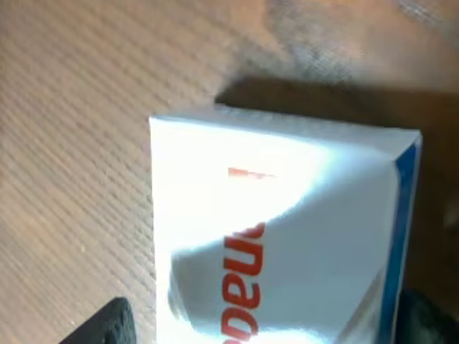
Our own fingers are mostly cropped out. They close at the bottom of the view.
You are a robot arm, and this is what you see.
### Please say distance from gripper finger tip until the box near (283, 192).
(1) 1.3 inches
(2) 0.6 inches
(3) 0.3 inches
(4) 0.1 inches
1

